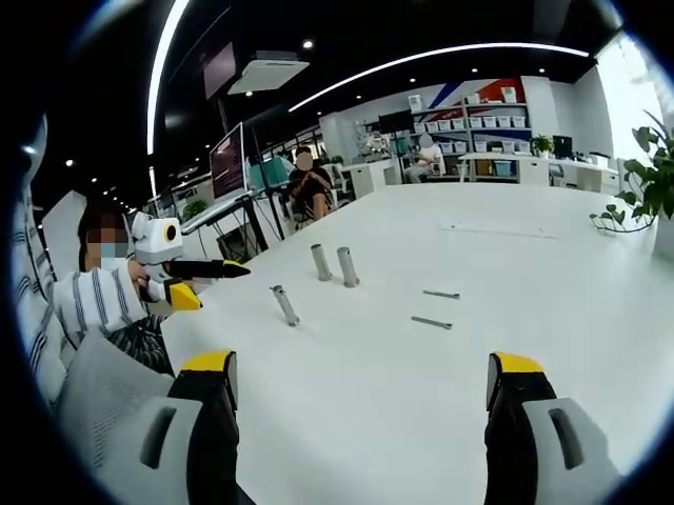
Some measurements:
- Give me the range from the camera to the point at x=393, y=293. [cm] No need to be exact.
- approx. 32 cm
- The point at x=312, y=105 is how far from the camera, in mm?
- approx. 4810 mm
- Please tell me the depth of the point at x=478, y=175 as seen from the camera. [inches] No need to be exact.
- approx. 156 in
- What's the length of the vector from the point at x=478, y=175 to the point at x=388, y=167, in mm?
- approx. 2067 mm
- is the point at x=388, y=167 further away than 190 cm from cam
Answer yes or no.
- yes
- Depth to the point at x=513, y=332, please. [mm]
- approx. 191 mm
